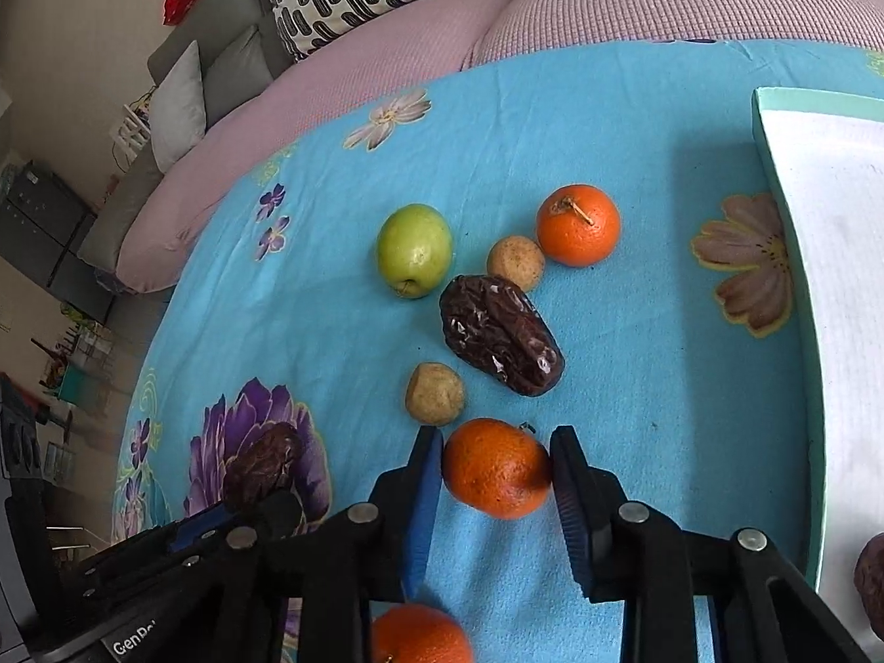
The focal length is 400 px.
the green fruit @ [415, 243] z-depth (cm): 18
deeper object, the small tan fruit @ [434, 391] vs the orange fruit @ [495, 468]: small tan fruit
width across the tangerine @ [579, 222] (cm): 3
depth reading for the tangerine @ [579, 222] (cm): 15
